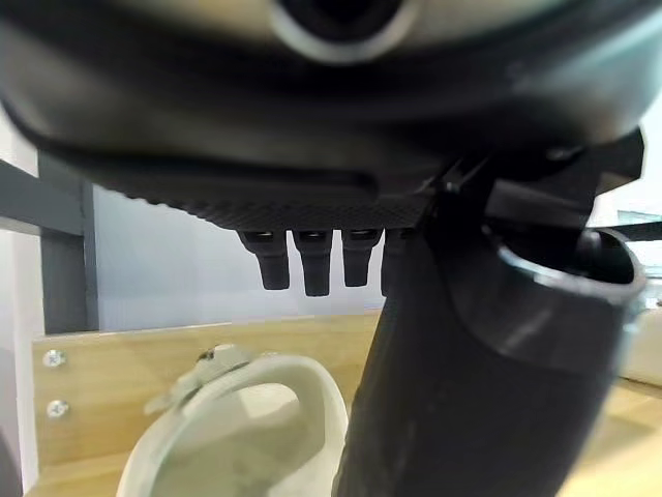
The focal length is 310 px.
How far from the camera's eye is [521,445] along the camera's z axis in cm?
6.0

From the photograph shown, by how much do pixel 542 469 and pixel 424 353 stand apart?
0.110 feet

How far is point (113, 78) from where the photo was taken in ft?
0.146

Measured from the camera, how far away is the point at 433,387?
0.062m

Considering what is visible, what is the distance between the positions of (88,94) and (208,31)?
0.069ft

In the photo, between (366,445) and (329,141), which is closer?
(329,141)

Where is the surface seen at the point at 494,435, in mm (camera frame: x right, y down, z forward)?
(29, 33, 60)

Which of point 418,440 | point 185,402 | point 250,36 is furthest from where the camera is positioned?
point 185,402

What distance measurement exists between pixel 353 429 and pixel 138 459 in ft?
0.427

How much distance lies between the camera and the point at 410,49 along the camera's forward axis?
0.042 metres

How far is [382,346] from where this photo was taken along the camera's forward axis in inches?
2.99

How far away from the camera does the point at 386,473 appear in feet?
0.240

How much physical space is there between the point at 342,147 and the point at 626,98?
0.047m

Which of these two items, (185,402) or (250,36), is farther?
(185,402)

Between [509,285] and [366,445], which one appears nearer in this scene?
[509,285]

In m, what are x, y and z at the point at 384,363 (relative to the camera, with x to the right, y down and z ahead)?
(0.009, 0.024, 0.074)

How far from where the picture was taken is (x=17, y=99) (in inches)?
1.74

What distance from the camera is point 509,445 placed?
2.39 inches

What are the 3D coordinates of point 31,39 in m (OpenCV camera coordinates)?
(-0.040, -0.028, 0.038)

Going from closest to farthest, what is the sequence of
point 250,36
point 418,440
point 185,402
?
point 250,36, point 418,440, point 185,402

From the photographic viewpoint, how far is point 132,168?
0.055 metres

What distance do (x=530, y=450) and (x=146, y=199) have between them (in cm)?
9.1
